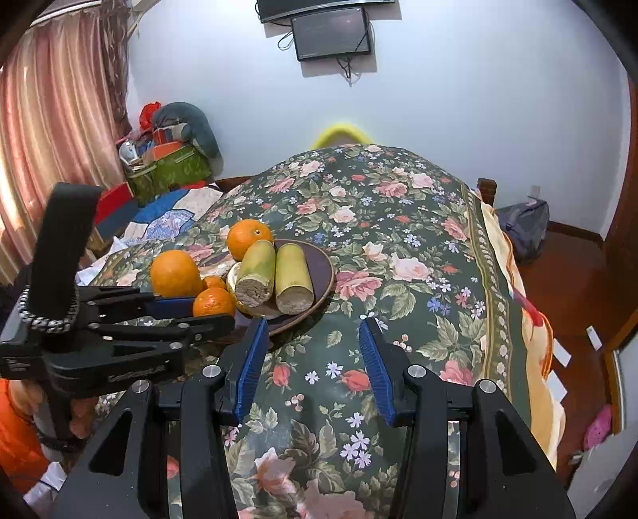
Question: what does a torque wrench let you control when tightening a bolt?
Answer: The amount of torque applied

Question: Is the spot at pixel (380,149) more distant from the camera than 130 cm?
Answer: No

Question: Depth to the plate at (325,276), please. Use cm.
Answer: 26 cm

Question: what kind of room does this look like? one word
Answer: Bedroom

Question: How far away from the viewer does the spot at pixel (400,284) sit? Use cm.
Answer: 26 cm

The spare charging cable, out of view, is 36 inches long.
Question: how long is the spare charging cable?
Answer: 36 inches

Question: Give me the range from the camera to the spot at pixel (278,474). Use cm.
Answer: 13 cm

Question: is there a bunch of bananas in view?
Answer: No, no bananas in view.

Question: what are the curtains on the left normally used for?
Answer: They cover a window to block light and give privacy.

